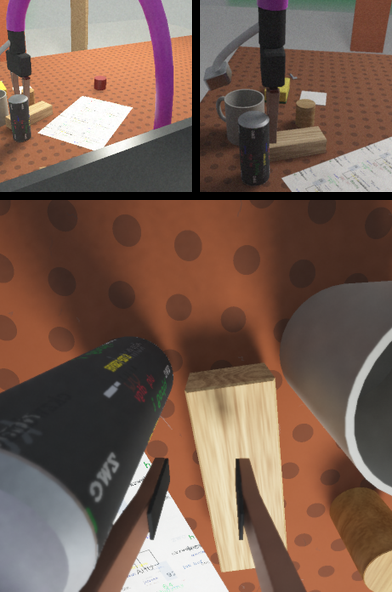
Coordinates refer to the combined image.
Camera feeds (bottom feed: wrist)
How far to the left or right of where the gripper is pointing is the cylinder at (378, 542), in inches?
right 4.6
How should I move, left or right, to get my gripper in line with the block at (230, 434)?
right
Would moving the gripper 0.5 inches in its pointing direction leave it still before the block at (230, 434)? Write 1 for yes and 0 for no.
1
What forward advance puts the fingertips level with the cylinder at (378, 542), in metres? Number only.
0.016
